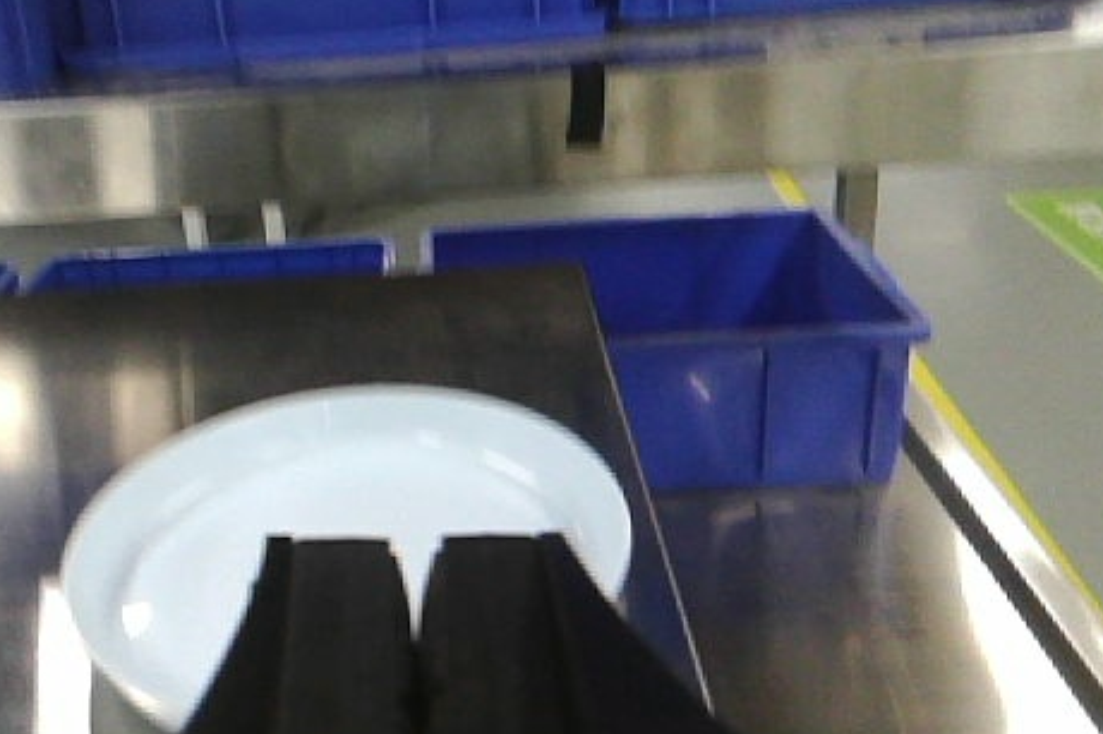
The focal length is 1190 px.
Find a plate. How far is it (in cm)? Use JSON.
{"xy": [413, 466], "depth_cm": 44.5}
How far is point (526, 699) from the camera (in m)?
0.094
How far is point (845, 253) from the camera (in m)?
1.102
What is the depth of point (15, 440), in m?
0.502
